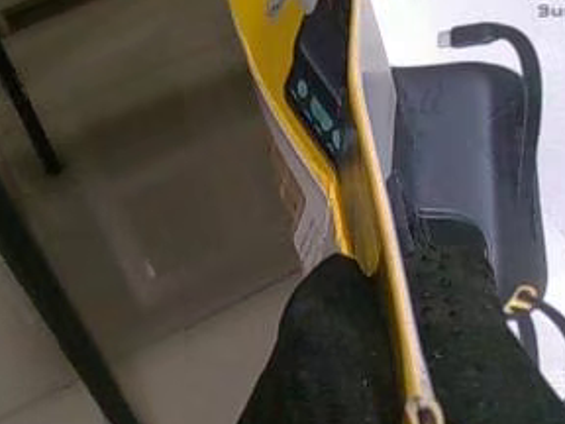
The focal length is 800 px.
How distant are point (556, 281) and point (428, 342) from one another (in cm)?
5.0

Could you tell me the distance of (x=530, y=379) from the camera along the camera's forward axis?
0.068 metres

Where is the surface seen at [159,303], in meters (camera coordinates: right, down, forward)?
(-0.153, 0.116, 1.008)

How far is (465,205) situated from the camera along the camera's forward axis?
0.369 ft

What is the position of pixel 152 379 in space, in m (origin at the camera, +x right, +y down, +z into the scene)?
(-0.152, 0.197, 0.935)

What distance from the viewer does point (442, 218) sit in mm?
109

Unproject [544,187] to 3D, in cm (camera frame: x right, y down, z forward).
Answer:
(4.0, -0.4, 12.0)

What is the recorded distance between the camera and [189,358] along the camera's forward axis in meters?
0.946

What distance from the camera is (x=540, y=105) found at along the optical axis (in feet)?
0.420

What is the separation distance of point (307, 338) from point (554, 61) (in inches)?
3.31

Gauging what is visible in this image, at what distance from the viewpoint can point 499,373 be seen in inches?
2.62

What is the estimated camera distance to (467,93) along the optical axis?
0.125 metres

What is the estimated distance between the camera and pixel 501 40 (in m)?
0.135

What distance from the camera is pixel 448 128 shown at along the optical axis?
0.121 metres
